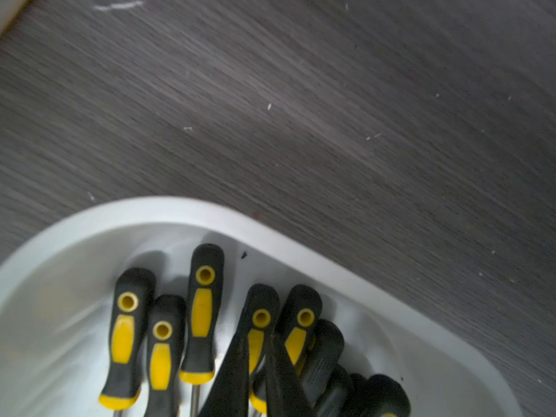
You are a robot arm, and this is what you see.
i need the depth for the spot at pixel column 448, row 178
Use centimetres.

13.7 cm

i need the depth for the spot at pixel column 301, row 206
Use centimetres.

12.5 cm

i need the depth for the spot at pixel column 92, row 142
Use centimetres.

10.6 cm

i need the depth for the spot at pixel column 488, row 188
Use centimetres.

14.2 cm

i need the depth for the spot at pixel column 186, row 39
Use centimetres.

11.1 cm

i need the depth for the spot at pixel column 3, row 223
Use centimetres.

10.2 cm

